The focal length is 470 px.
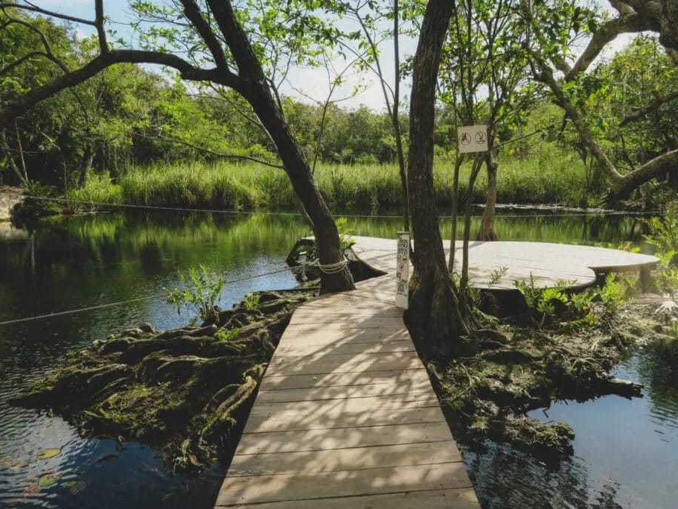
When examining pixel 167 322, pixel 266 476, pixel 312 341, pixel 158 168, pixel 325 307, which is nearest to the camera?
pixel 266 476

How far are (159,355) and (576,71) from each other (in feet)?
23.4

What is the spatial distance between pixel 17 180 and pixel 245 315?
82.1 feet

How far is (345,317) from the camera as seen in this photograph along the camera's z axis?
16.6 feet

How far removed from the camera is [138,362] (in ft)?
16.9

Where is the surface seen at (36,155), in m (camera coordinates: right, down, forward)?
(-15.43, -5.05, 24.29)

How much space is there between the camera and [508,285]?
619 centimetres

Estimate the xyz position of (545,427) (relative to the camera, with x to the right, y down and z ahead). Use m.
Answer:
(1.70, 1.42, 3.82)

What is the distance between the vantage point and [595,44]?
23.0ft

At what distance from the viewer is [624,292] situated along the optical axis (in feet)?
24.2

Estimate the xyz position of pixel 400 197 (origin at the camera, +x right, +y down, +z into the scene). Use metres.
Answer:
(3.00, -2.78, 22.69)

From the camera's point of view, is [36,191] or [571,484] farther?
[36,191]

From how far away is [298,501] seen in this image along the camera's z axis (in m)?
2.22

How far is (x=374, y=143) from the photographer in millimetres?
32389

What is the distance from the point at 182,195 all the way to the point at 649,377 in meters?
21.4

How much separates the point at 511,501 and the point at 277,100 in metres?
6.96

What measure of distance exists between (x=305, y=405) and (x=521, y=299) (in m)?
3.94

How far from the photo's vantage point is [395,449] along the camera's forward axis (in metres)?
2.61

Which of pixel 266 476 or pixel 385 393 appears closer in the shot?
pixel 266 476

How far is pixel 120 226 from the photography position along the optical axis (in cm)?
1814

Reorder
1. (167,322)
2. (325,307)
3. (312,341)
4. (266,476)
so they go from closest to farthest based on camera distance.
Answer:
1. (266,476)
2. (312,341)
3. (325,307)
4. (167,322)

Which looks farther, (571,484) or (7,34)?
(7,34)

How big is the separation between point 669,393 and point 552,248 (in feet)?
14.2
